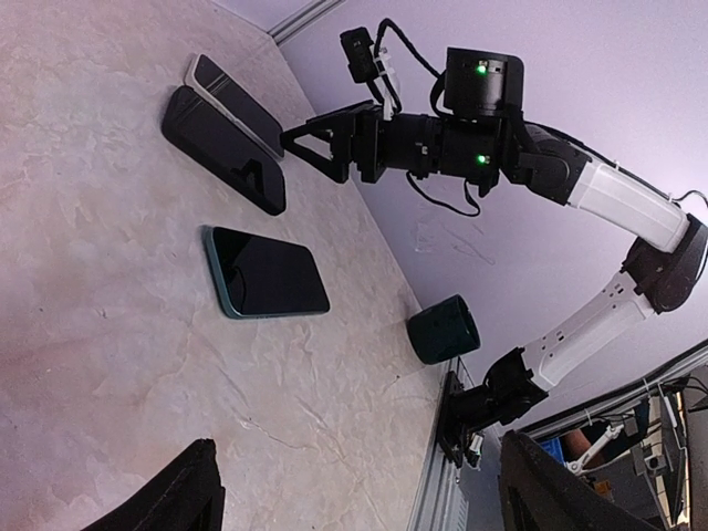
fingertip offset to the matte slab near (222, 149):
4.7 inches left, 1.5 inches up, 10.9 inches forward.
